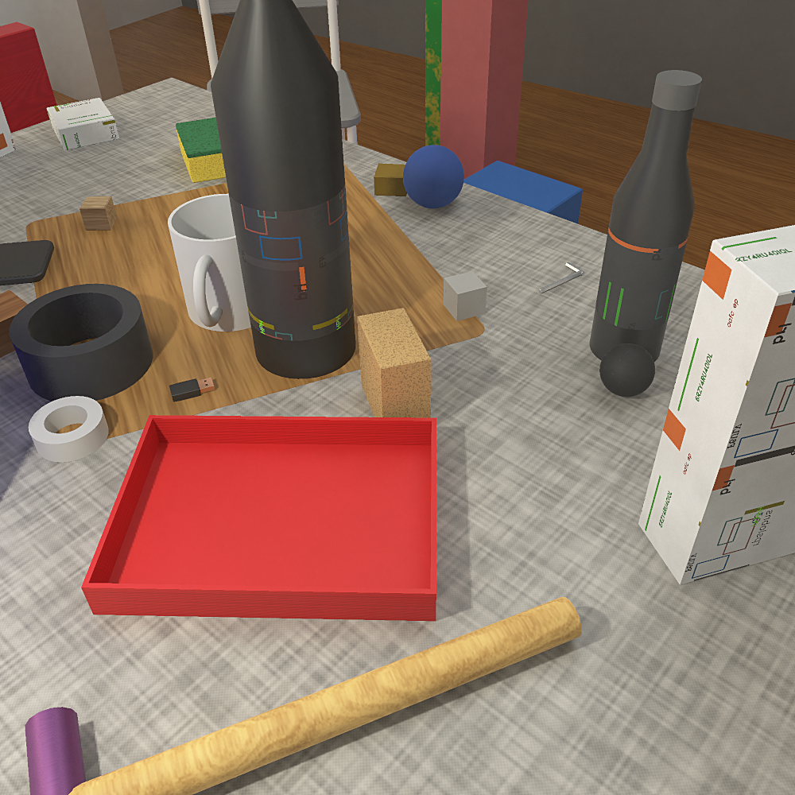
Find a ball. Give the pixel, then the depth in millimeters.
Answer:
[433, 176], 860 millimeters

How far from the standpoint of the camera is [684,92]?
0.552 m

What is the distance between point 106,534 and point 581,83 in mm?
3576

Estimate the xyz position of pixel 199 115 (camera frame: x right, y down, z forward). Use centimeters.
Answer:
(-27.1, -38.6, 112.2)

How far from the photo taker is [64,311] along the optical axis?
2.323 ft

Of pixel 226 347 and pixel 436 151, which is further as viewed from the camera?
pixel 436 151

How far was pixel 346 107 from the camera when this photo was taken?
7.810 feet

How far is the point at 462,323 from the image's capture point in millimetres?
742

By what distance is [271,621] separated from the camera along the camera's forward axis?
19.99 inches

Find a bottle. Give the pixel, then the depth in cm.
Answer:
(649, 226), 60.3 cm

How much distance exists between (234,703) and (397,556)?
0.453 feet

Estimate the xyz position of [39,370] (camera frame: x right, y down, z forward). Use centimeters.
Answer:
(-28.4, -2.2, 64.9)

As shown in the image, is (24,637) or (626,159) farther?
(626,159)

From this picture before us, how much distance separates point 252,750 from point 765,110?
3464 millimetres

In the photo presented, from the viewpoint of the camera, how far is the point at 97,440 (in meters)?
0.623

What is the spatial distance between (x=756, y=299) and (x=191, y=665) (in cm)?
37.1

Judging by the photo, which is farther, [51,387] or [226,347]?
[226,347]

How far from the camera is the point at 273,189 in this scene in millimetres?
574

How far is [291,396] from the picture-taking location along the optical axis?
670 mm
